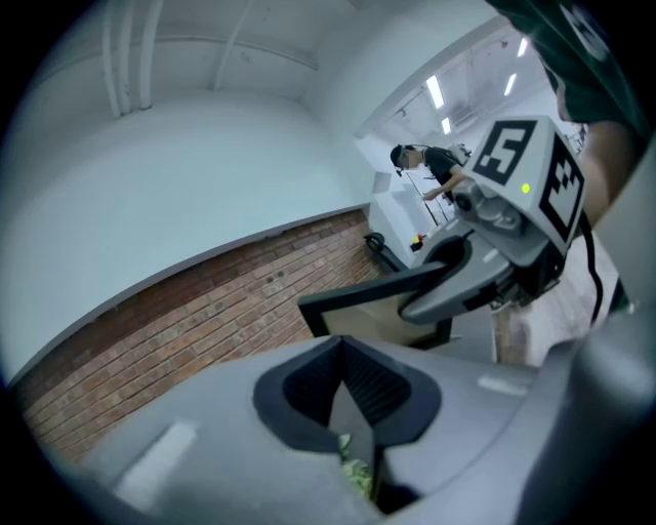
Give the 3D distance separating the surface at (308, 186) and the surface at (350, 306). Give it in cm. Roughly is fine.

It's about 105 cm.

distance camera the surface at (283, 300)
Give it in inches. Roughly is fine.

Approximately 32 in.

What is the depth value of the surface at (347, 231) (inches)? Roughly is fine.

The depth is 51 in.

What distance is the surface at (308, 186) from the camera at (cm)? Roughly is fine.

I'd say 101 cm.

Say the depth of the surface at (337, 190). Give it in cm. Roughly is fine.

Around 118 cm.

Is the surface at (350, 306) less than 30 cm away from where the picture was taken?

Yes.

